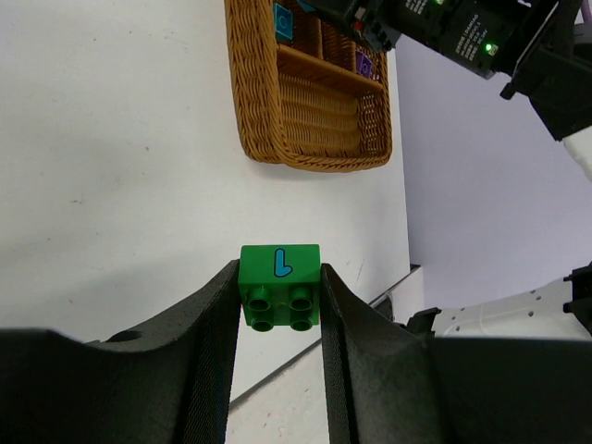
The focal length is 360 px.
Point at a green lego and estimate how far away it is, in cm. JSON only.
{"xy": [278, 275], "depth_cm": 13.6}
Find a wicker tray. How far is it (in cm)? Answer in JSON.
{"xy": [309, 115], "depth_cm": 50.3}
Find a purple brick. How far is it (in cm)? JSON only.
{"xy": [363, 62], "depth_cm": 55.4}
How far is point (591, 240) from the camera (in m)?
0.654
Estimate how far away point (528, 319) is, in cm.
42.1
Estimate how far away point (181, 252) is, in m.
0.354
